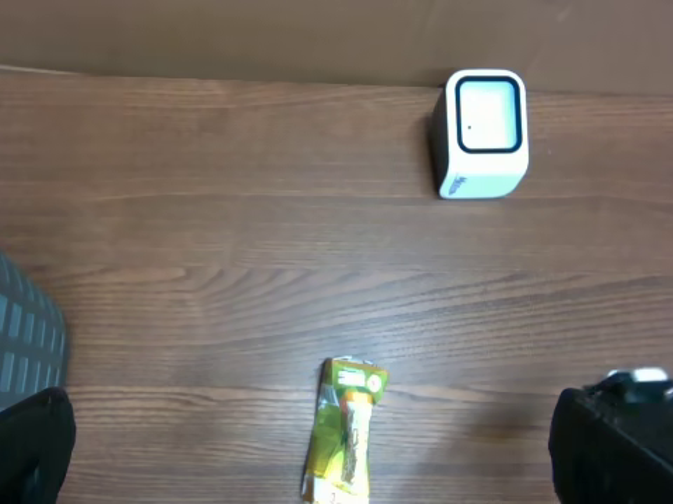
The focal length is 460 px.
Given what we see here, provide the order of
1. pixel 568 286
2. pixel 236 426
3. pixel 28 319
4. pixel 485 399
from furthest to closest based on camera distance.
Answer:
pixel 568 286
pixel 485 399
pixel 236 426
pixel 28 319

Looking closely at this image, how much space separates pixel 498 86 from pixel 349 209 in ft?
0.679

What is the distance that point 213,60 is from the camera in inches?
22.02

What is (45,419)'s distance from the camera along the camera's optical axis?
7.6cm

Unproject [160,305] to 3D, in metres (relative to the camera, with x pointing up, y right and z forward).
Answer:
(-0.056, -0.183, 0.460)

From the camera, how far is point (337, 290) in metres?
0.489

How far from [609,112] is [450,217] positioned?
0.281 m

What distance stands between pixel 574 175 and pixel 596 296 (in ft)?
0.503

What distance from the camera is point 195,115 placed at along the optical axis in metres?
0.546

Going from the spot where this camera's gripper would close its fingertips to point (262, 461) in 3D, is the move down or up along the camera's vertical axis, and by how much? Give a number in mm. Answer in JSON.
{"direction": "down", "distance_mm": 163}

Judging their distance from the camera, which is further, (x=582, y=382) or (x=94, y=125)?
(x=94, y=125)

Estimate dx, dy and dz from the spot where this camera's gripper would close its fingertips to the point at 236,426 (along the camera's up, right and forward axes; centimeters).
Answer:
(-13.3, -8.9, 33.4)

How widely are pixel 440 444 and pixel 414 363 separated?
80 mm

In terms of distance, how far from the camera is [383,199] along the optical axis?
1.755ft

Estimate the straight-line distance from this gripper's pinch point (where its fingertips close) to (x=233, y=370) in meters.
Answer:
0.374

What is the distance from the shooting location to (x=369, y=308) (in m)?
0.486

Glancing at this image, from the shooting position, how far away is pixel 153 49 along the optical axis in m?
0.542

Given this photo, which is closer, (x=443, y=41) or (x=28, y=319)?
(x=28, y=319)

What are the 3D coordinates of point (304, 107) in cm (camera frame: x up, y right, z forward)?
(18.1, -4.1, 56.8)

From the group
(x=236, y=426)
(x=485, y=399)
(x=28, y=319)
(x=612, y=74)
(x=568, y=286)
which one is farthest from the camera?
(x=612, y=74)

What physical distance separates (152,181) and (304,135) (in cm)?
18.9

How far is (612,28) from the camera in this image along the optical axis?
53.3 centimetres

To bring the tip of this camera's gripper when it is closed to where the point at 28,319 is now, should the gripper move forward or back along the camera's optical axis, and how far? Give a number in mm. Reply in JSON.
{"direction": "forward", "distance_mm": 237}

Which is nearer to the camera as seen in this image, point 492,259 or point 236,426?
point 236,426

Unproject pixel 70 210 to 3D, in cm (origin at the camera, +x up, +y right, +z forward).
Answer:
(4.6, -29.5, 48.4)

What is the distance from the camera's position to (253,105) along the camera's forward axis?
0.560m

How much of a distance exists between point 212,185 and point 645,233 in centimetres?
51.3
